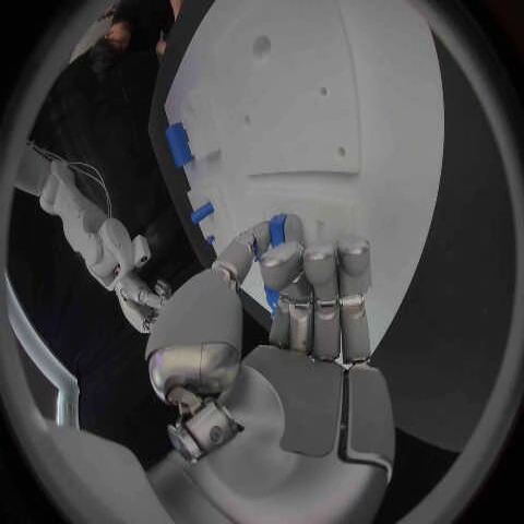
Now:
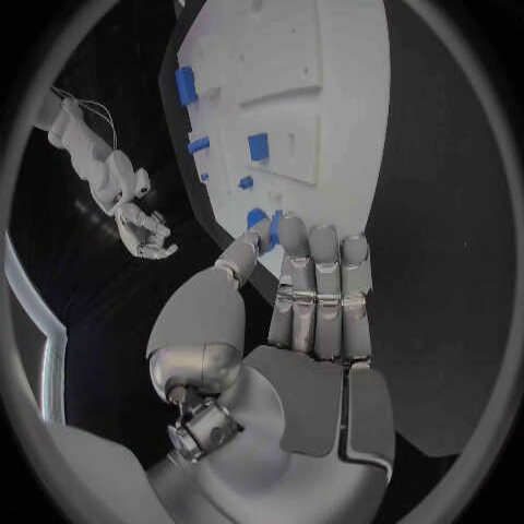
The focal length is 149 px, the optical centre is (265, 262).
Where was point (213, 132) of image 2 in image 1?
[217, 201]
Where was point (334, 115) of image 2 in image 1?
[370, 199]
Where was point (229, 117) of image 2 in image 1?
[236, 186]
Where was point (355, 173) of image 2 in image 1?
[390, 258]
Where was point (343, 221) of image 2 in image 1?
[374, 299]
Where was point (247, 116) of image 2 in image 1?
[258, 188]
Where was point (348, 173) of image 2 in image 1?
[383, 258]
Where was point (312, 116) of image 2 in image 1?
[347, 203]
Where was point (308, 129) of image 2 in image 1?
[342, 218]
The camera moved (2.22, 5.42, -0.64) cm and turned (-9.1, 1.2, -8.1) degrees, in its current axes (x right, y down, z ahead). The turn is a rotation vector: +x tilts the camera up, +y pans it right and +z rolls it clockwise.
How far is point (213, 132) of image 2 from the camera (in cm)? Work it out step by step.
Same point in image 1: (217, 201)
Lens distortion: too large to triangulate
Depth by eye ≈ 19.5 cm
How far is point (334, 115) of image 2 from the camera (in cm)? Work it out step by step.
Same point in image 1: (370, 199)
Lens distortion: too large to triangulate
Depth by eye ≈ 8.7 cm
